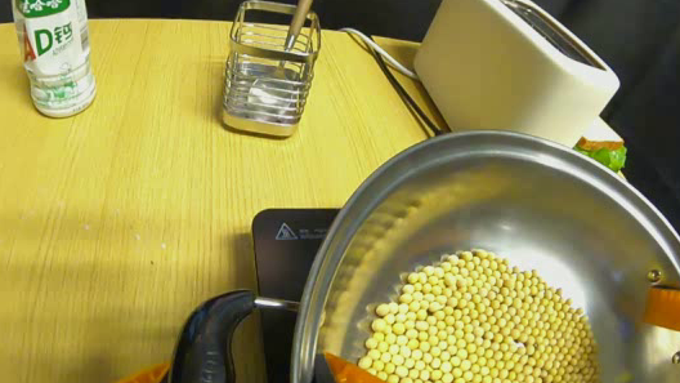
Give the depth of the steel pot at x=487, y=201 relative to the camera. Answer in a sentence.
The z-distance from the camera to the steel pot at x=487, y=201 is 0.252 m.
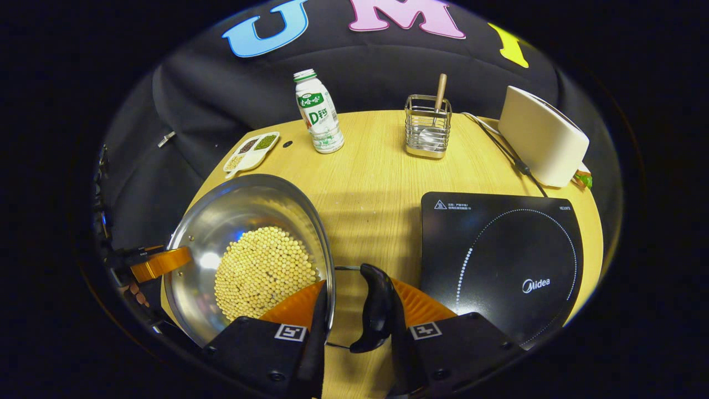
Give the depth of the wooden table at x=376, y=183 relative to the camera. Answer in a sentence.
The z-distance from the camera to the wooden table at x=376, y=183 is 0.285 m.
